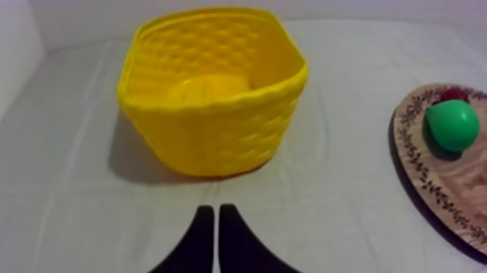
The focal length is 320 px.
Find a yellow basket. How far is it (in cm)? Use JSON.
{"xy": [215, 132], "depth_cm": 29.6}
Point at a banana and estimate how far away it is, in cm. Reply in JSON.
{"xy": [210, 86], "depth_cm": 48.2}
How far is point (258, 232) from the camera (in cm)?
31.6
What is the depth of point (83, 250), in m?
0.327
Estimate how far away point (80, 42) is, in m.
0.696
